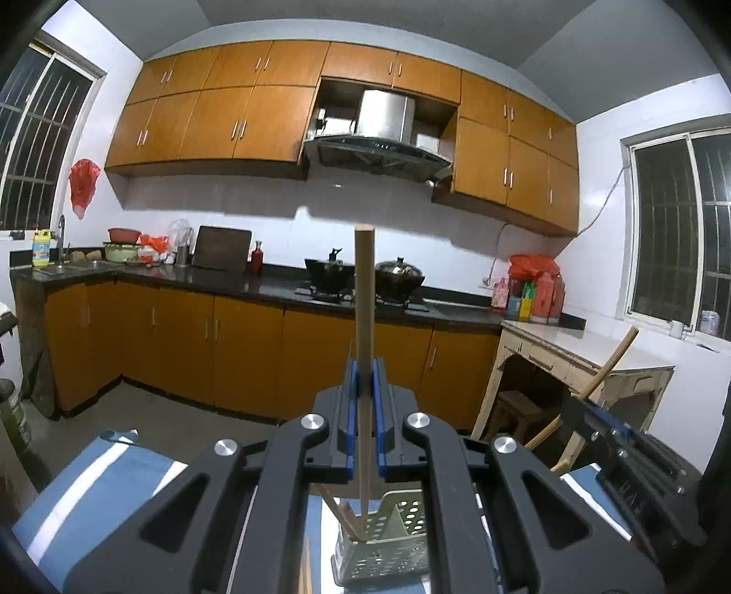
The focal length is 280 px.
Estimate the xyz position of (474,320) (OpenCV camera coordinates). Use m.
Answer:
(0.611, 0.120, 1.472)

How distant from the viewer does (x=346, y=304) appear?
4.525 ft

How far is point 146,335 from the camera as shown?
4.192 ft

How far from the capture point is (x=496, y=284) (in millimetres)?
1947

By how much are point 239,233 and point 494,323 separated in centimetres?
172.7

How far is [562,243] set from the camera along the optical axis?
1829mm

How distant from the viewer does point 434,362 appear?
144.6 cm

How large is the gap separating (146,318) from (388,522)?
164.7cm

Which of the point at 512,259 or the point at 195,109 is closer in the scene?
the point at 195,109

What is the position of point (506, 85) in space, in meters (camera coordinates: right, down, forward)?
(1.074, -1.609, 1.453)

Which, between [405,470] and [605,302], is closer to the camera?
[405,470]

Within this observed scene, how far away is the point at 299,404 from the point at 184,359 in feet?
2.312

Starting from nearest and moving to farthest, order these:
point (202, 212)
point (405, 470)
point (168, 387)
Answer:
point (405, 470)
point (168, 387)
point (202, 212)

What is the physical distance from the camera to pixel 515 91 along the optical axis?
143.6 cm

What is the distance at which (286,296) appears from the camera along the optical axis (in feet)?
4.397

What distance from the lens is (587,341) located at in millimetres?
1090

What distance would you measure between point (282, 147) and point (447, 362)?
1.524m

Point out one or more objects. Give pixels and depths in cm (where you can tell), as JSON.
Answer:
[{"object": "wooden chopstick", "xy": [364, 293], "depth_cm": 9.2}, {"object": "pale green perforated holder", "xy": [389, 544]}]
